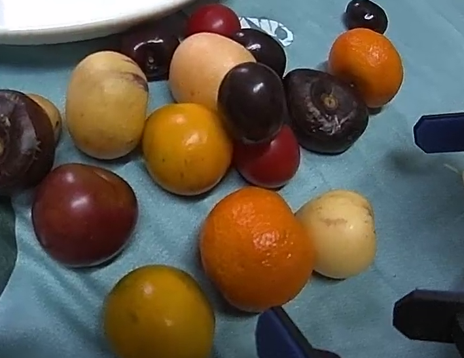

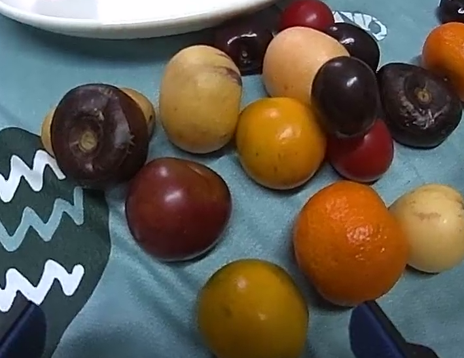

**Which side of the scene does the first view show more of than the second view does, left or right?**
Right

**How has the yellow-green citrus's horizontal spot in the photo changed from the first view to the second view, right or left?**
Right

